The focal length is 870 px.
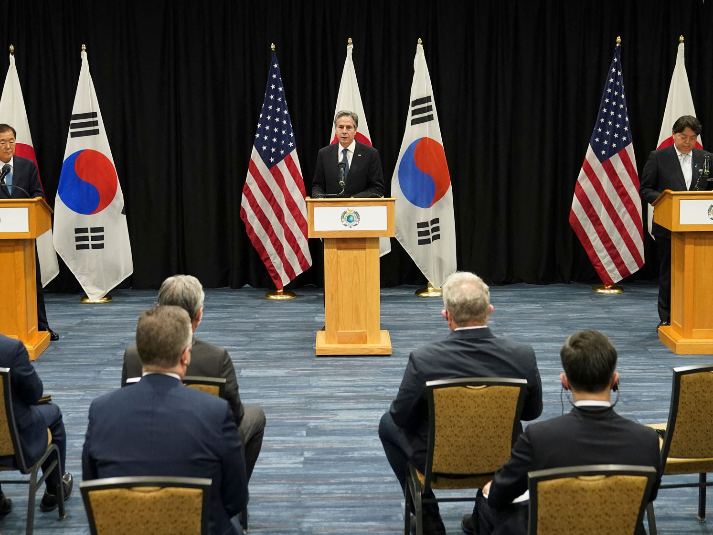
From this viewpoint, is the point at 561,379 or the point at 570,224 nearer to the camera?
the point at 561,379

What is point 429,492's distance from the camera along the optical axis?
3312 mm

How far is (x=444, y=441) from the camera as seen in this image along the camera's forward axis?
3058 millimetres

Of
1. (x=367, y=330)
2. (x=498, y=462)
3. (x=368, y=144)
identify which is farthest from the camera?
(x=368, y=144)

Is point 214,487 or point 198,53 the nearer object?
point 214,487

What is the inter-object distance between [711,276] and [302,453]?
334cm

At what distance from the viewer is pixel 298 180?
8334 millimetres

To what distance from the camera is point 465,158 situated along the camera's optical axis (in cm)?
907

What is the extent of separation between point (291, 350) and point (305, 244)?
211cm

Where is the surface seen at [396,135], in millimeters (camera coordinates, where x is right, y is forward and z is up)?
(407, 8955, 1350)

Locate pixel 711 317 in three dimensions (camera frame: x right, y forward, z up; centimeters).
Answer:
(251, 619, -36)

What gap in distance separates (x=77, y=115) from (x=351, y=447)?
17.0 ft

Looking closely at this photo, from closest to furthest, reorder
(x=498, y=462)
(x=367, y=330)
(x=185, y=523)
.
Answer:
(x=185, y=523), (x=498, y=462), (x=367, y=330)

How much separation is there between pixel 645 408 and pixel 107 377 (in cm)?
341

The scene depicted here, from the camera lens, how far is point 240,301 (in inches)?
333

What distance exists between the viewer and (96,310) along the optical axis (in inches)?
320

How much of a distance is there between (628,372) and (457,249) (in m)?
3.63

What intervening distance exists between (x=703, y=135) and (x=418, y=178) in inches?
119

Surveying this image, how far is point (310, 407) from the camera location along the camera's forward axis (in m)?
5.19

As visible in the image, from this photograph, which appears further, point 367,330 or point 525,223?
point 525,223

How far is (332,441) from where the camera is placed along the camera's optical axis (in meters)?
4.62

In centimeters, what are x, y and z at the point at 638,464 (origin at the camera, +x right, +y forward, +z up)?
(78, 242, -55)

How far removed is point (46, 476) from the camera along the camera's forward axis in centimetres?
354
